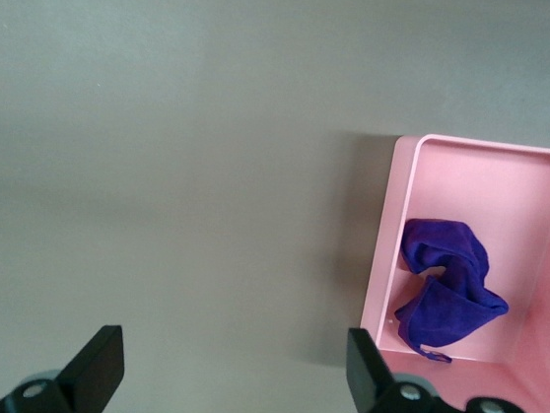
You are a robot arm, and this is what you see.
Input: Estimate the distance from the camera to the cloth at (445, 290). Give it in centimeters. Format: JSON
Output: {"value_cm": 47.5}
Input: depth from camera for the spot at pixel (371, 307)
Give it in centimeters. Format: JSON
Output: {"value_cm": 49.5}
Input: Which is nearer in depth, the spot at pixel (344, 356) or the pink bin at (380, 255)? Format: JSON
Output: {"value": "pink bin at (380, 255)"}
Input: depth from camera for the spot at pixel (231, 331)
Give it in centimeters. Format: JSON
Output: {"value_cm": 55.1}
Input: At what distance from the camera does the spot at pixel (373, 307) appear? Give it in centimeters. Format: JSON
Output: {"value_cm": 48.8}
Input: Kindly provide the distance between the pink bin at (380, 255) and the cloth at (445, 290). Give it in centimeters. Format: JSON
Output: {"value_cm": 8.8}
